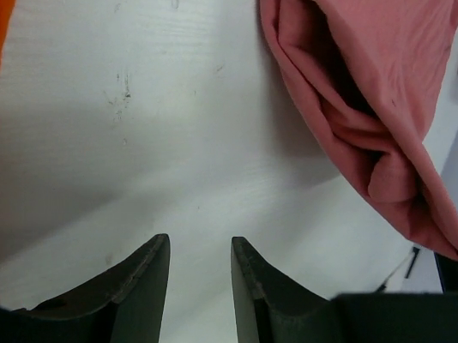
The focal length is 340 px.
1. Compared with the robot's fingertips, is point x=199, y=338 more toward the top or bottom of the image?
Bottom.
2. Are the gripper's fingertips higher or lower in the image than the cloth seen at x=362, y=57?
Lower.
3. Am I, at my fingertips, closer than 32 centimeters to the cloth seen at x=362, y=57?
Yes.
